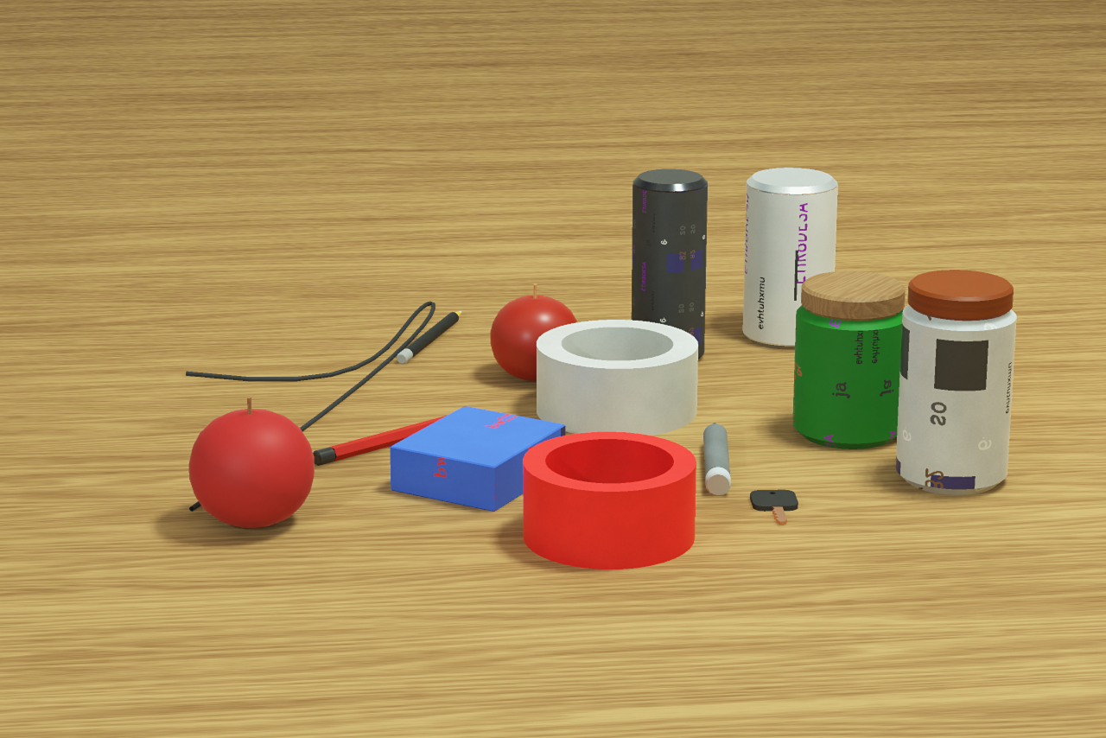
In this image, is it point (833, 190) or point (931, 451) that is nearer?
point (931, 451)

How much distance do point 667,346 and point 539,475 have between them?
28.2 centimetres

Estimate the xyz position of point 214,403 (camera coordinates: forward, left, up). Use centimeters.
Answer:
(176.4, 23.2, -2.3)

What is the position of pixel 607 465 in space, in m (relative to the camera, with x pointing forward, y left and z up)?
(1.558, -0.033, -0.058)

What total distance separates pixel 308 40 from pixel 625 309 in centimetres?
113.4

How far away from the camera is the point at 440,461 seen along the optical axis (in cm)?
157.9

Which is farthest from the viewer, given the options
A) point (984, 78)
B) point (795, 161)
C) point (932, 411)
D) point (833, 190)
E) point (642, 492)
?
point (984, 78)

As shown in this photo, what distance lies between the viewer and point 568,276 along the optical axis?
2.061 m

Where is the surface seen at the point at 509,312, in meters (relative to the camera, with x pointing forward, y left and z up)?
(1.789, 0.030, 0.039)

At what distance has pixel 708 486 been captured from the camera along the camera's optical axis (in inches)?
62.69

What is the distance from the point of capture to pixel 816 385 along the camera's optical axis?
5.467 feet

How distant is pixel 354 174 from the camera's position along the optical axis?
238.1 cm

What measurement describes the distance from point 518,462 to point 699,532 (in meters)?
0.126

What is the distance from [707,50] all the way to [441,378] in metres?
1.214

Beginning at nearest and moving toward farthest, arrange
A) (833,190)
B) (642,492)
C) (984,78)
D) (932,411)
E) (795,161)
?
(642,492) < (932,411) < (833,190) < (795,161) < (984,78)

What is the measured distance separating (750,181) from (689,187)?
0.080 meters

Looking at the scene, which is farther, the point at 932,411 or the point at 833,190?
the point at 833,190

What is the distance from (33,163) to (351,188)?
0.321 metres

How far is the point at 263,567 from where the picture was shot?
148.7 cm

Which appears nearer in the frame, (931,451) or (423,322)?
(931,451)

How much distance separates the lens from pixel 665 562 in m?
1.494

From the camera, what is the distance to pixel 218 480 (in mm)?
1510

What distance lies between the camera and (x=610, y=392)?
1.687m
